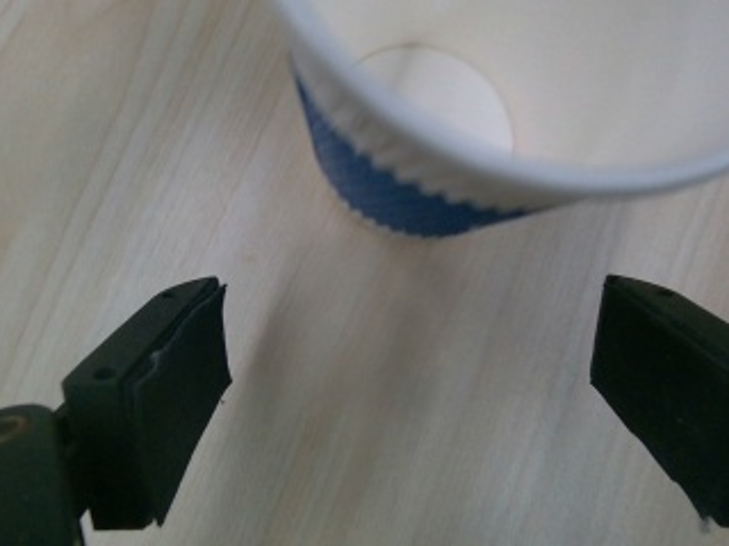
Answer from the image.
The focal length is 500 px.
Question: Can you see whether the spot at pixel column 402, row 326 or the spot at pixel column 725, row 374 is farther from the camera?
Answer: The spot at pixel column 402, row 326.

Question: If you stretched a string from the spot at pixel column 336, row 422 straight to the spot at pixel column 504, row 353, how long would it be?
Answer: 52 millimetres.

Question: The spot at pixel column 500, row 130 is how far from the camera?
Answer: 149 millimetres.

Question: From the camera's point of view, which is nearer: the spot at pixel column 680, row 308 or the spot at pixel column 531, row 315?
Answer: The spot at pixel column 680, row 308.

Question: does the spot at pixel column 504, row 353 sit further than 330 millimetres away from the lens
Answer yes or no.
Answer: No.

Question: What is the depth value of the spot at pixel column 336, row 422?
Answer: 135 millimetres.

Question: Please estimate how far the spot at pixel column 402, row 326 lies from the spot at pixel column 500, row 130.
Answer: 66 millimetres.

